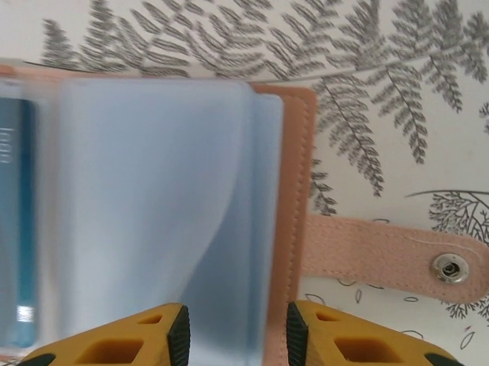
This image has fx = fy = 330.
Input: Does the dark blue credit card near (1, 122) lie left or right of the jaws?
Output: left
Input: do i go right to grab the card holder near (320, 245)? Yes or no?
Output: Yes
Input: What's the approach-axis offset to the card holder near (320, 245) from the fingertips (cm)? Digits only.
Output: 3
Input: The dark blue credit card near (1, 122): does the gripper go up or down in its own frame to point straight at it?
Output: up
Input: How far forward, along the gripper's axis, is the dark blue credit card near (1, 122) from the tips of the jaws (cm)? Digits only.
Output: 4
